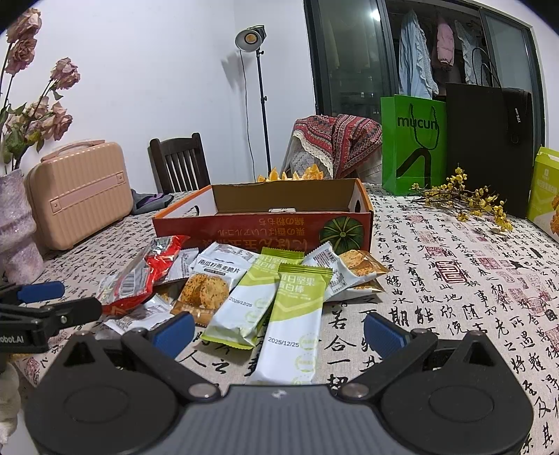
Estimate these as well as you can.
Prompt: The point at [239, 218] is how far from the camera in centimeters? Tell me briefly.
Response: 34 centimeters.

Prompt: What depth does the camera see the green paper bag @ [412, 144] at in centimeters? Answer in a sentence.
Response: It's 56 centimeters away.

